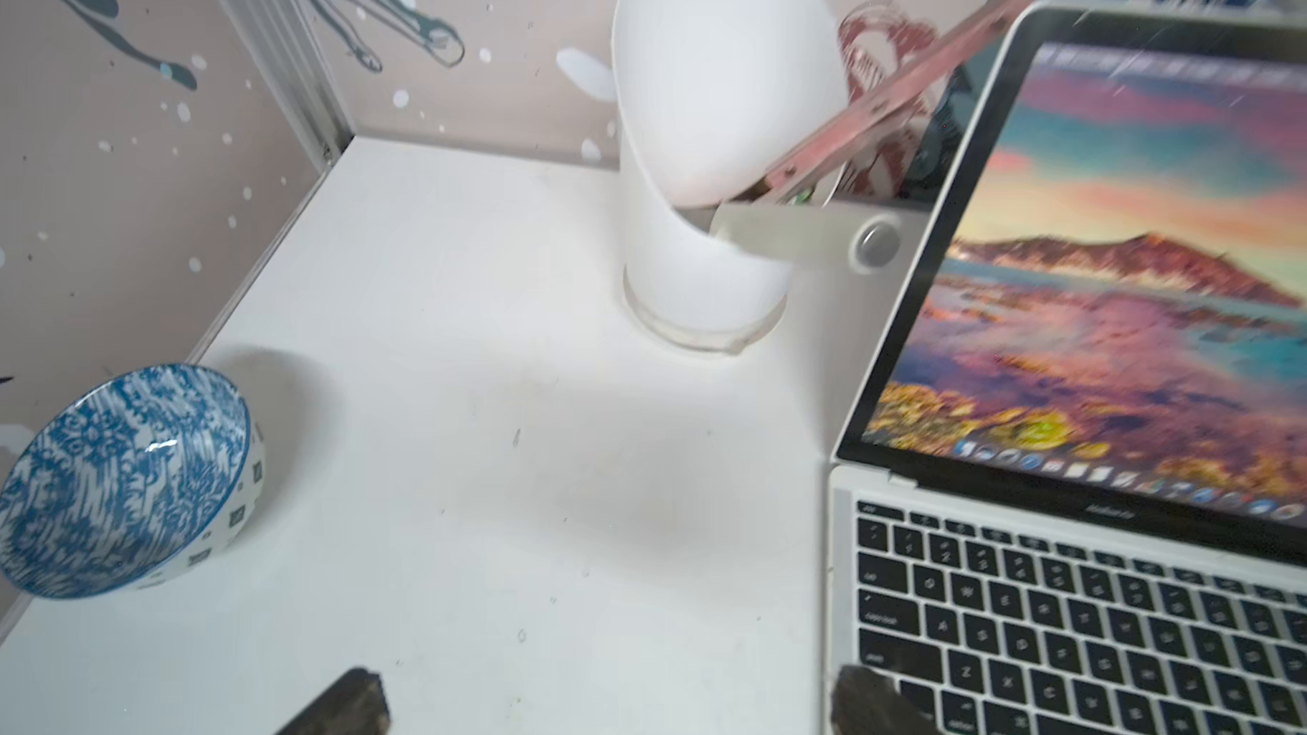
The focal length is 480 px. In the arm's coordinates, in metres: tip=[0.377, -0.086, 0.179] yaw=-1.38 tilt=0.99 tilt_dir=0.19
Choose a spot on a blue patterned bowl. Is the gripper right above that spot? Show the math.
Blue patterned bowl: pixel (133, 484)
Where the gripper would land: (609, 699)
Gap right in the image ≈ -0.276 m
Gap up in the image ≈ 0.101 m
Image right, in the arm's axes = (cos(yaw), sin(yaw)) = (cos(-1.38), sin(-1.38)) = (0.190, -0.982)
Image up, in the arm's axes = (-sin(yaw), cos(yaw)) = (0.982, 0.190)
Move = gap right × image right + gap up × image up = -0.276 × (0.190, -0.982) + 0.101 × (0.982, 0.190) = (0.047, 0.290) m
Target = tip + move = (0.377, -0.086) + (0.047, 0.290) = (0.424, 0.204) m
Length of the move = √(0.047² + 0.290²) = 0.294 m
Lined up (within 0.02 m)? 0.294 ≥ 0.02, so no
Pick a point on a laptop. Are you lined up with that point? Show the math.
Laptop: pixel (1070, 472)
Where the gripper would land: (609, 699)
Gap right in the image ≈ 0.250 m
Gap up in the image ≈ 0.100 m
Image right, in the arm's axes = (cos(yaw), sin(yaw)) = (cos(-1.38), sin(-1.38)) = (0.190, -0.982)
Image up, in the arm's axes = (-sin(yaw), cos(yaw)) = (0.982, 0.190)
Move = gap right × image right + gap up × image up = 0.250 × (0.190, -0.982) + 0.100 × (0.982, 0.190) = (0.146, -0.226) m
Target = tip + move = (0.377, -0.086) + (0.146, -0.226) = (0.523, -0.312) m
Length of the move = √(0.146² + (-0.226)²) = 0.269 m
Lined up (within 0.02 m)? 0.269 ≥ 0.02, so no
